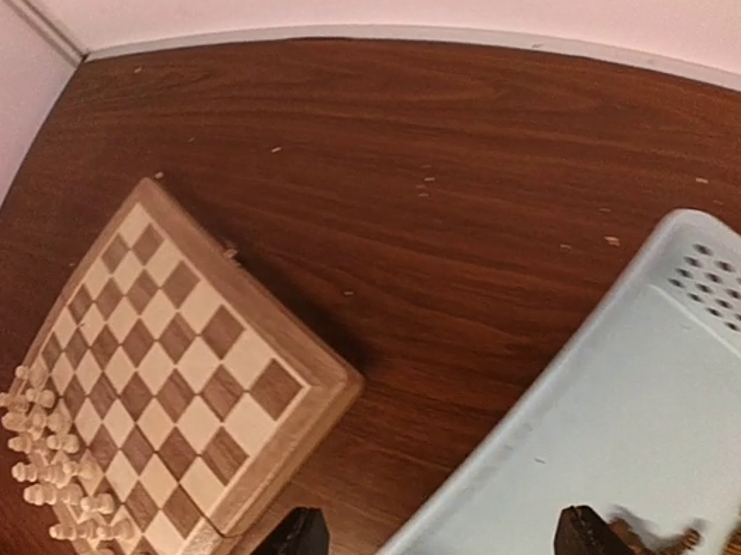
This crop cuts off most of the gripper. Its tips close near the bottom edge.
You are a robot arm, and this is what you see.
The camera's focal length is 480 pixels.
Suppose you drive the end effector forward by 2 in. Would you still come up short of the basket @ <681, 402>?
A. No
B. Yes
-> B
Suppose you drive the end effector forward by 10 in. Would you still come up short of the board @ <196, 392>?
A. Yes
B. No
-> B
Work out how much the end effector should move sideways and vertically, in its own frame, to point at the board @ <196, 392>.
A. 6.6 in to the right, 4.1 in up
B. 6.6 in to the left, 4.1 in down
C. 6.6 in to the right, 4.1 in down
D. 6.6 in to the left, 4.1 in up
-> B
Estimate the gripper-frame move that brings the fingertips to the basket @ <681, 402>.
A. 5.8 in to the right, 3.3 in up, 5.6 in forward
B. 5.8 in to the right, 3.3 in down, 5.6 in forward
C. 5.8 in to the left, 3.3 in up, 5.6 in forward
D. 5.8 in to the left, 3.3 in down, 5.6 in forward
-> B
